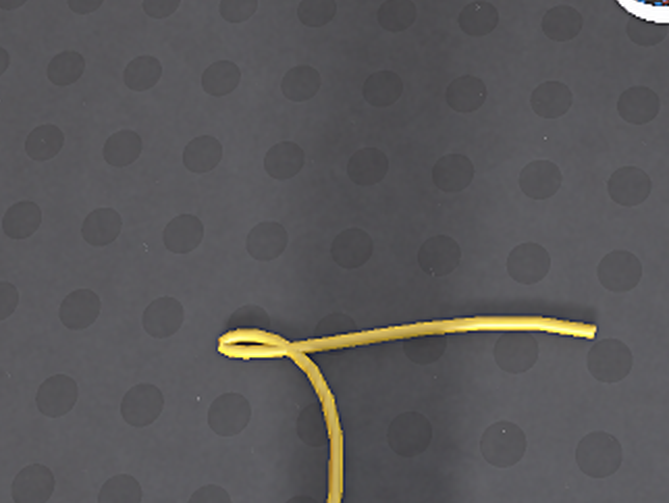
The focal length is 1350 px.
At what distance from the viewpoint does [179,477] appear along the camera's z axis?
0.655 metres

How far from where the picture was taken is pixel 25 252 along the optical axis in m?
0.720

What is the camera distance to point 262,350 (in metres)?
0.661

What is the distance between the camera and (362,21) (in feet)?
2.361
